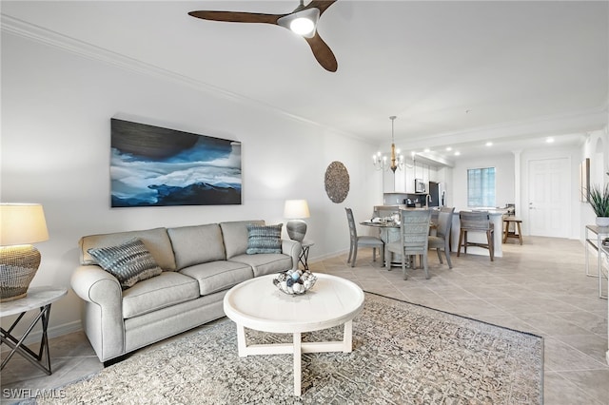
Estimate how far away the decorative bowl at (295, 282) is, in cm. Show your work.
Edges: (272, 280), (317, 280)
Real size ≈ 33.5 cm
Size in the image = 317 − 272 = 45 px
Focal length ≈ 280 px
Distance from the camera = focal length × real size / size in the image = 280 × 33.5 / 45 = 208.4 cm
